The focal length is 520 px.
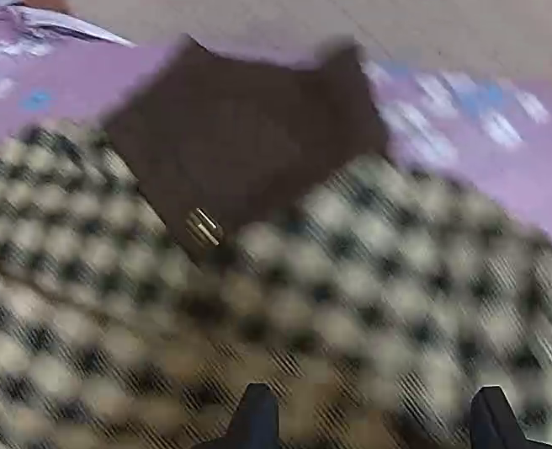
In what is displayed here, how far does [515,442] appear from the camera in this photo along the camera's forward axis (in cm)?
8.6

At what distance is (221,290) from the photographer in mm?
254

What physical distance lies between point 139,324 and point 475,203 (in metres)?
0.174

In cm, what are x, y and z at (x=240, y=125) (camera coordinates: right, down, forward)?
(-2.2, -5.9, 30.8)

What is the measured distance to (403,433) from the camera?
7.87 inches

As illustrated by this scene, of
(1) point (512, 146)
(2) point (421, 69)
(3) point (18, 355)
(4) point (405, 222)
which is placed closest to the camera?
(3) point (18, 355)

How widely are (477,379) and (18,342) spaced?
21.3 centimetres

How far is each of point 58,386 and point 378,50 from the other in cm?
30.6

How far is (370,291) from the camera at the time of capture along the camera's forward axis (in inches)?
9.71

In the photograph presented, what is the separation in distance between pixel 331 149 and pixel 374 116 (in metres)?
0.031

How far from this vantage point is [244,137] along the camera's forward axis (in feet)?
0.988

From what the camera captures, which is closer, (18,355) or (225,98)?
(18,355)

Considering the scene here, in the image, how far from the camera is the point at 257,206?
0.274m

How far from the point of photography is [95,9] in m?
0.419

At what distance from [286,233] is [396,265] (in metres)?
0.058

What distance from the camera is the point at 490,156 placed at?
29.7cm

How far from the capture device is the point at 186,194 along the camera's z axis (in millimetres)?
285

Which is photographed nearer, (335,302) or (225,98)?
(335,302)

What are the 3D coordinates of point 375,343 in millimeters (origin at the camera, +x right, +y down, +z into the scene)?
(46, 55, 232)

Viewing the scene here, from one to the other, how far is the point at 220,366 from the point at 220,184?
10.5 centimetres

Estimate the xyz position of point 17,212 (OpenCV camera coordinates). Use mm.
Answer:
(-157, -9, 285)

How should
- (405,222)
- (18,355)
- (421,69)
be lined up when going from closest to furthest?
1. (18,355)
2. (405,222)
3. (421,69)

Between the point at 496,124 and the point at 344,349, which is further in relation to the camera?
the point at 496,124
